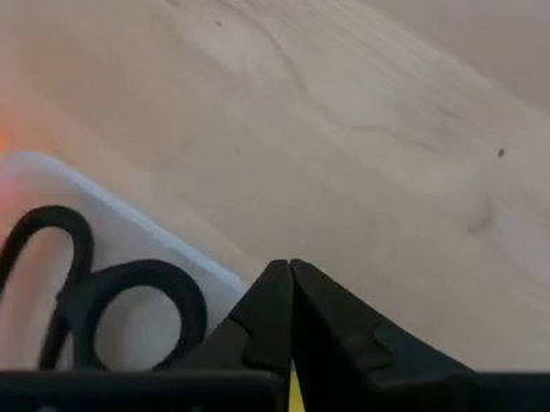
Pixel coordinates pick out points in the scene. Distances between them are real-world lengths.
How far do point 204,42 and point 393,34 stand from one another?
0.209 ft

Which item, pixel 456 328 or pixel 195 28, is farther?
pixel 195 28

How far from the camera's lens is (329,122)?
0.15 m

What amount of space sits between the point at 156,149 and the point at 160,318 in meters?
0.06

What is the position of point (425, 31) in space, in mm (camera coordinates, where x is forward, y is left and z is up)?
(151, -49, 57)

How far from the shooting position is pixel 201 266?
14.0cm

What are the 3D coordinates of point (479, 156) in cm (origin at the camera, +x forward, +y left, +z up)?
(14.3, -6.2, 1.5)

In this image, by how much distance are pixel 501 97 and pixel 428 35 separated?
0.03m

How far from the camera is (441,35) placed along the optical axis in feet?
0.49

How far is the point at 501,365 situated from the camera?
0.438 ft

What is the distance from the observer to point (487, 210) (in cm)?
14.0

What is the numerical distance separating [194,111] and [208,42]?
0.084 ft

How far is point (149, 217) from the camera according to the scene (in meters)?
0.15

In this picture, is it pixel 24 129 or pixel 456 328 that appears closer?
pixel 456 328

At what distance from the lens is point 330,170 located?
0.479ft

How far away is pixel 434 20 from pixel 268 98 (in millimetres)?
60

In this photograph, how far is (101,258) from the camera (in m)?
0.14

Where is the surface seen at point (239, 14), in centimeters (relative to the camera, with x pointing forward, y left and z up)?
(15.7, 1.3, 6.7)

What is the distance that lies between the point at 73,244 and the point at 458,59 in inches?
5.43

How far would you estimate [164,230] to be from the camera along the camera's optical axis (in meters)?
0.15
